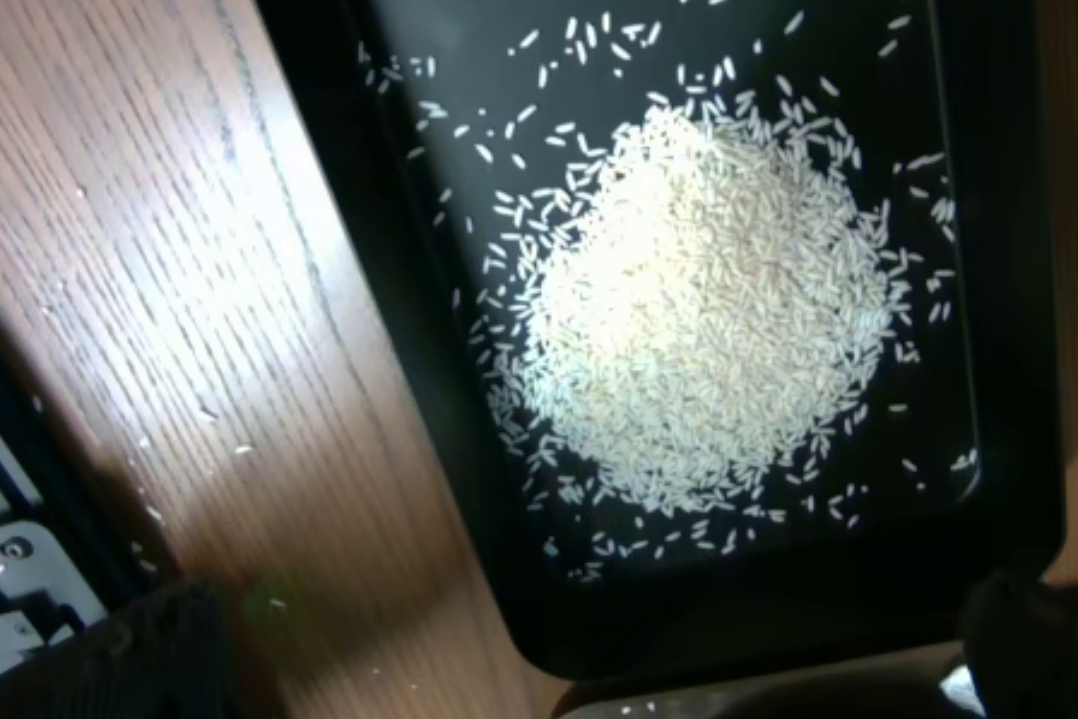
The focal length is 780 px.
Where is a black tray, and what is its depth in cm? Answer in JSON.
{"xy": [689, 614], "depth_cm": 30.4}
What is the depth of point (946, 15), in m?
0.225
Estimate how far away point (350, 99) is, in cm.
23.4
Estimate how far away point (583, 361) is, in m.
0.271
